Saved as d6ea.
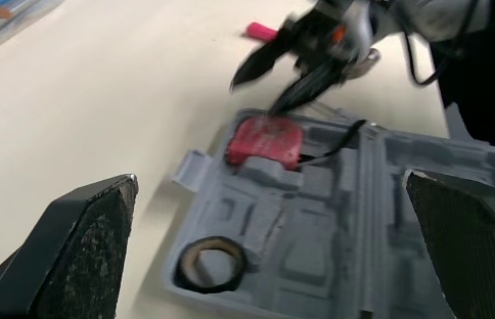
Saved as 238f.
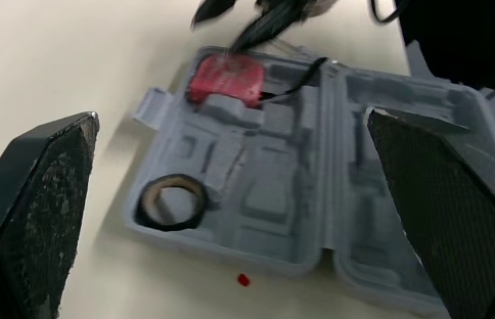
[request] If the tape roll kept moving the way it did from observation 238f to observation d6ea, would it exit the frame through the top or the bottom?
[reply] the bottom
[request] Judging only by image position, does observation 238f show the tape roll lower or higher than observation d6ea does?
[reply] higher
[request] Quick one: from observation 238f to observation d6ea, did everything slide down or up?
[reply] down
